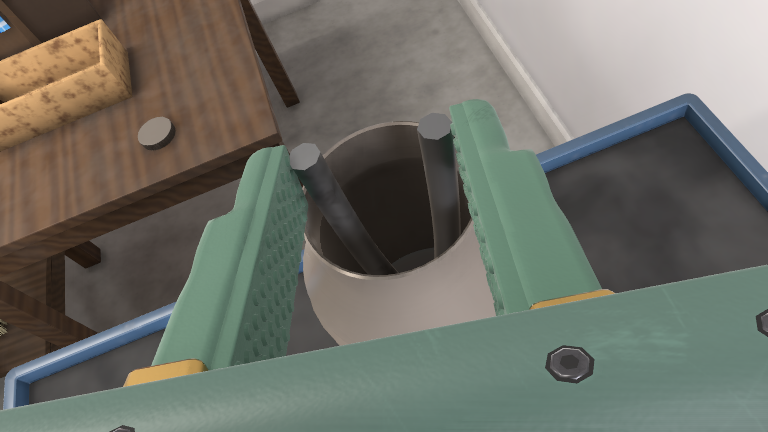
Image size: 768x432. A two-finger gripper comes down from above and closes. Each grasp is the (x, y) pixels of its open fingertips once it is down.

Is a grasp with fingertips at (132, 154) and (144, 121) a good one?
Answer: No

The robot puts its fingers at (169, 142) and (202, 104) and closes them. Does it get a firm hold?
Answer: No

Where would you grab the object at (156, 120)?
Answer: [[138, 150], [178, 120]]

